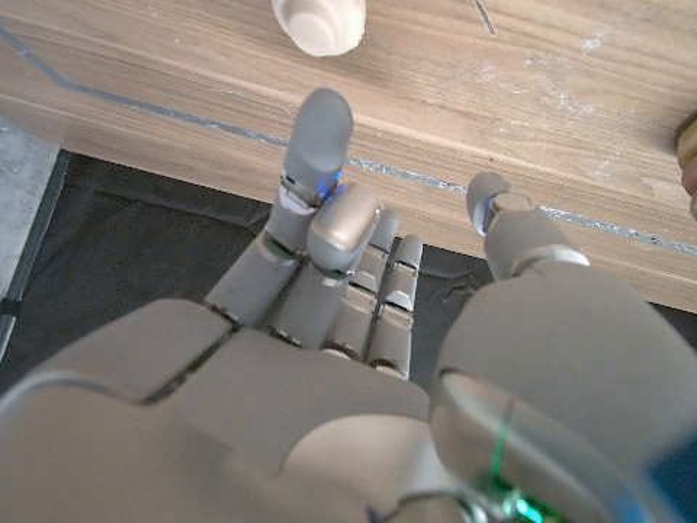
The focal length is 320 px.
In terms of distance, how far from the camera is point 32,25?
271 millimetres

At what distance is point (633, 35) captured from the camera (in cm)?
15.2

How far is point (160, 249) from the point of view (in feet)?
1.917

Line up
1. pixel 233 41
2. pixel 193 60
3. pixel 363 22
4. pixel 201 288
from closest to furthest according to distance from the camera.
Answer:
pixel 363 22
pixel 233 41
pixel 193 60
pixel 201 288

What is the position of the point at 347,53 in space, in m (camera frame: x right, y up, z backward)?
(0.000, 0.122, -0.211)

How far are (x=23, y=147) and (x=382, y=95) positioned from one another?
63.5 cm

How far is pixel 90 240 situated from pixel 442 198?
23.44 inches

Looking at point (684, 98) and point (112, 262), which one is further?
point (112, 262)

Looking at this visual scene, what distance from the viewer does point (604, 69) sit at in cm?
17.1

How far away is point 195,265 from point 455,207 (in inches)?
17.43

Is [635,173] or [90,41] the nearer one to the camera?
[635,173]

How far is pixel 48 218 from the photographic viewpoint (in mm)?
599

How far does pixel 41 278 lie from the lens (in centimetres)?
58.3

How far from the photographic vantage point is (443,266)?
1.961 ft

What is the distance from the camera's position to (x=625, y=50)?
0.523 ft

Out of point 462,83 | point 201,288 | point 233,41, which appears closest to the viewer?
point 462,83

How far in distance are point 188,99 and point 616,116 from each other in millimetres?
346

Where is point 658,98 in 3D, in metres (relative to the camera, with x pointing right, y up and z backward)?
(0.178, 0.086, -0.179)

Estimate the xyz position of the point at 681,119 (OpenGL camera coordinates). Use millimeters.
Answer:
(202, 79, -188)

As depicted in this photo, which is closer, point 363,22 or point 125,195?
point 363,22

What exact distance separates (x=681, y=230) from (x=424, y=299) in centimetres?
35.0

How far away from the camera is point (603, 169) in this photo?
25.3cm

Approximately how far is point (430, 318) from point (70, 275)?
0.630m
